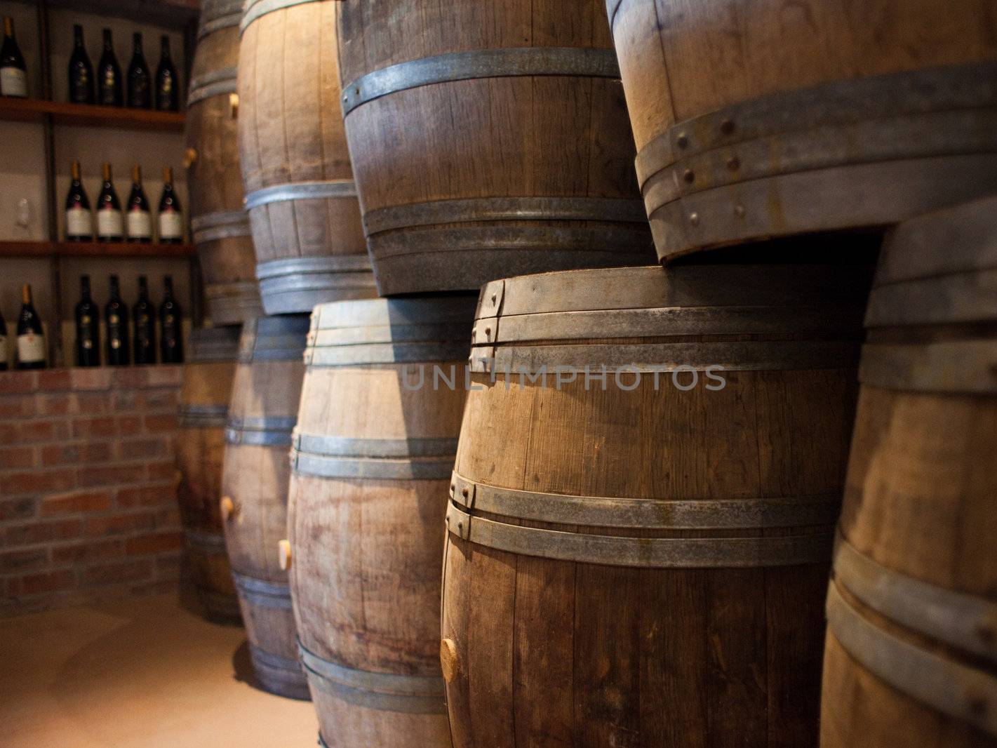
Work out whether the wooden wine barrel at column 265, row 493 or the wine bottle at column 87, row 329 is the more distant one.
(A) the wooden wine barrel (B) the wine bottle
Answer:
(B) the wine bottle
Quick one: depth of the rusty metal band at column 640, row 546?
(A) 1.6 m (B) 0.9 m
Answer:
(A) 1.6 m
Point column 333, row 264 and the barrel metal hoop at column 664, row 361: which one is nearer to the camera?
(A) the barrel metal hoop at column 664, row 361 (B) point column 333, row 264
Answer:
(A) the barrel metal hoop at column 664, row 361
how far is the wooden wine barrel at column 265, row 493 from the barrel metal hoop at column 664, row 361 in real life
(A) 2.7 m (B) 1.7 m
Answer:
(B) 1.7 m
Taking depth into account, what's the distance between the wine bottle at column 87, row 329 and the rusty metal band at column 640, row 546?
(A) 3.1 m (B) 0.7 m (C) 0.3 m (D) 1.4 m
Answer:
(A) 3.1 m
